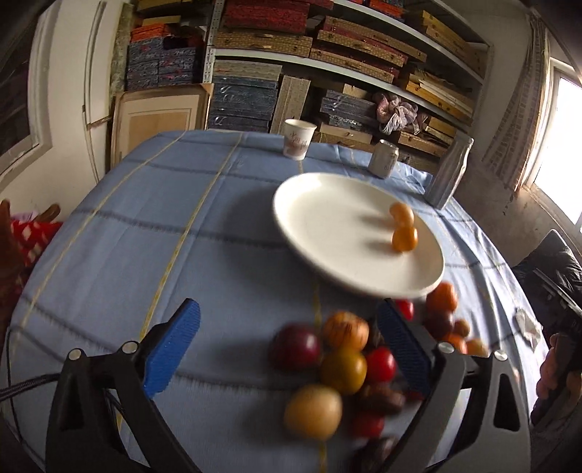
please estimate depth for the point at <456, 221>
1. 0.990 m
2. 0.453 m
2
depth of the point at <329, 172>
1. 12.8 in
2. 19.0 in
2
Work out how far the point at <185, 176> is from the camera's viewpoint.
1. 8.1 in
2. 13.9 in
2
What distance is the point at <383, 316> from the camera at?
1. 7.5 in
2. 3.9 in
2
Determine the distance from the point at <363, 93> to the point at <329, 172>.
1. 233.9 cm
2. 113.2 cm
2
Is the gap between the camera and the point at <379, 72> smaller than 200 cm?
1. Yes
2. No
1
